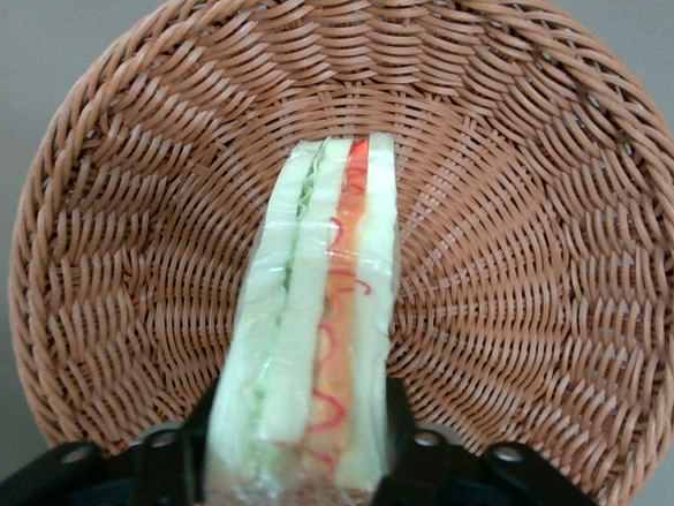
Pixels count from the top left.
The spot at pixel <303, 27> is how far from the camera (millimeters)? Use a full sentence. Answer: The z-distance from the camera to the spot at pixel <303, 27> is 187 millimeters.
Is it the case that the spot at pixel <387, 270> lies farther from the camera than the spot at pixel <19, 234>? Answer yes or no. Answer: No
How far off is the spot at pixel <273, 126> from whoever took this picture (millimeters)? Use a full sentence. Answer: The spot at pixel <273, 126> appears at a camera distance of 221 millimeters.
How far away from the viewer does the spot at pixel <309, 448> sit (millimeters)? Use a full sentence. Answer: The camera sees the spot at pixel <309, 448> at a depth of 117 millimeters.
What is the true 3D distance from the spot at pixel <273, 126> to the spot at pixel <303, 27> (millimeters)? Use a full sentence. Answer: A string stretched from the spot at pixel <273, 126> to the spot at pixel <303, 27> would measure 50 millimeters.
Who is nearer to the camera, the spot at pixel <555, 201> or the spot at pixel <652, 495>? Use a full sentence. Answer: Of the spot at pixel <555, 201> and the spot at pixel <652, 495>, nearest the camera position is the spot at pixel <555, 201>.
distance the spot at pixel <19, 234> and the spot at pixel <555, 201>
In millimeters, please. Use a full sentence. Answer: As the crow flies, the spot at pixel <19, 234> to the spot at pixel <555, 201> is 242 millimeters.
